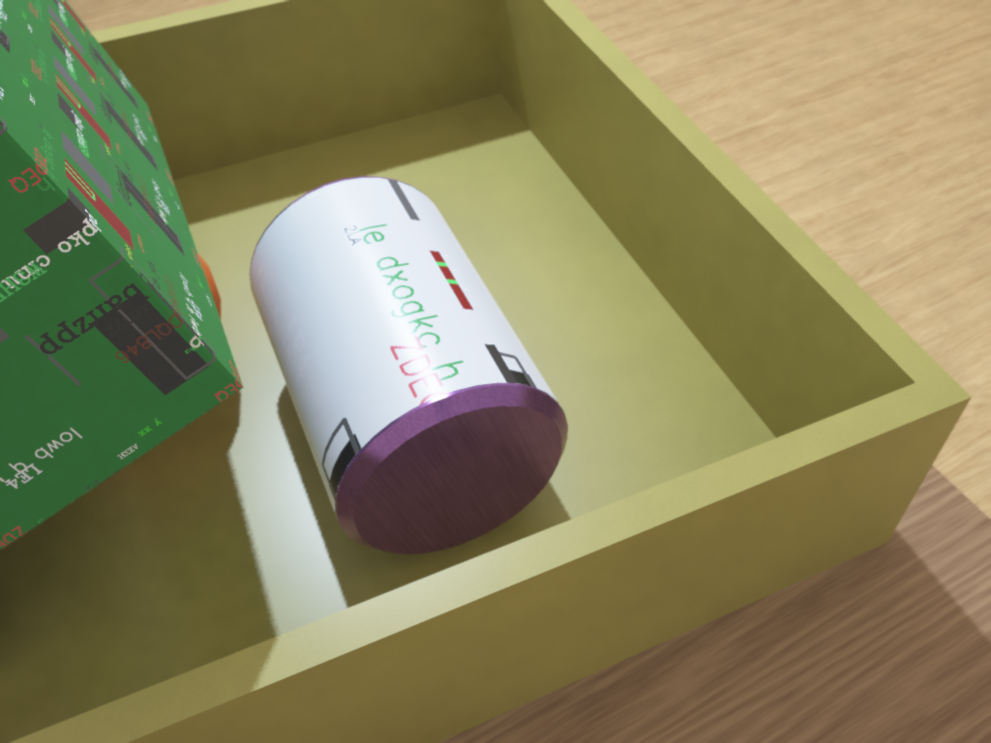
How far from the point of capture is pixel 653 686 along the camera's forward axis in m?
0.273

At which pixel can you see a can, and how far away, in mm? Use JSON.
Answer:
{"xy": [402, 369], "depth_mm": 255}

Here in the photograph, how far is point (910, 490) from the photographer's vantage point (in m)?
0.277

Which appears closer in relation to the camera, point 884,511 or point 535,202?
point 884,511

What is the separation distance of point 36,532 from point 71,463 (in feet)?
0.444

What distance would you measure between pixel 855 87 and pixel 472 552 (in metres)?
1.752

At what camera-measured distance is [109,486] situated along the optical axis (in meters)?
0.320

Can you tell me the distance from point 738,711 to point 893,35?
1971 mm

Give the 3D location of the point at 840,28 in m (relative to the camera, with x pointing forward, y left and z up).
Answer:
(1.930, -0.720, 0.716)

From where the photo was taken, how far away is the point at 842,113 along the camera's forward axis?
1.731 metres

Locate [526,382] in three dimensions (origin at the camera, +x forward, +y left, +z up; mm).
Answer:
(261, -9, -3)

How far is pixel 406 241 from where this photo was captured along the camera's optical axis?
291 millimetres

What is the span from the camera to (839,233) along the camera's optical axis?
1511 millimetres

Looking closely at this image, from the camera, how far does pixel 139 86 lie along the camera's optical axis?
39.5cm

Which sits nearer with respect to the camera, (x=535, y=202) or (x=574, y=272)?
(x=574, y=272)

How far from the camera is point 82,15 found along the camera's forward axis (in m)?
2.037

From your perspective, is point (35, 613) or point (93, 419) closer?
point (93, 419)

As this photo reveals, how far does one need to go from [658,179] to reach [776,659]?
174 millimetres
